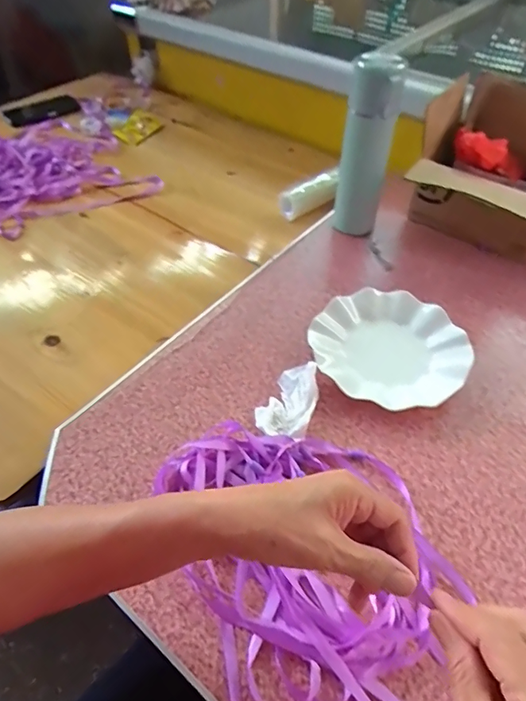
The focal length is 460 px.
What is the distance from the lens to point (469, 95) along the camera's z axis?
28.46 inches

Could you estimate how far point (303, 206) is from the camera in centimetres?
79.1

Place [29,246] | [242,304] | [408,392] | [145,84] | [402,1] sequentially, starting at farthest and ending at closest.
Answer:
1. [402,1]
2. [145,84]
3. [29,246]
4. [242,304]
5. [408,392]

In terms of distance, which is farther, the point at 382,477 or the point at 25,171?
the point at 25,171

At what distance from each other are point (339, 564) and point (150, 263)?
0.69m

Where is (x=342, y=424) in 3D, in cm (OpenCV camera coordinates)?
(8.8, 8.1, 51.4)

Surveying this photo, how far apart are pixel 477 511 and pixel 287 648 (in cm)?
22.0

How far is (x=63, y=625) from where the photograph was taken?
3.330 feet

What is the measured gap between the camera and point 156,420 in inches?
20.39

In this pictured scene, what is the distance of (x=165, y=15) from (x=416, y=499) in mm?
1130

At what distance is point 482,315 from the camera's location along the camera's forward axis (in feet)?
2.06

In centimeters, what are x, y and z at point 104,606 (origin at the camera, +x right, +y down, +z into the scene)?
(-34.9, 56.2, 102.2)

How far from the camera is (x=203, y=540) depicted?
0.988 feet

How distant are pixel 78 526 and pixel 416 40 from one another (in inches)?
40.19

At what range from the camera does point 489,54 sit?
180.5cm

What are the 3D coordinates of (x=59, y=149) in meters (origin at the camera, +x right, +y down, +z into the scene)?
(-0.398, -0.394, 0.911)

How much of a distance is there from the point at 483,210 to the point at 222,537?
0.61 metres

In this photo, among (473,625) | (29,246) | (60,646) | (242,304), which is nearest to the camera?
(473,625)

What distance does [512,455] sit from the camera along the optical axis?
0.48 m

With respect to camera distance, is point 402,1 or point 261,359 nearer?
point 261,359

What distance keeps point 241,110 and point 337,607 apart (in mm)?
1127

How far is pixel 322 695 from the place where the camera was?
1.158 feet

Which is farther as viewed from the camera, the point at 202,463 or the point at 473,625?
the point at 202,463
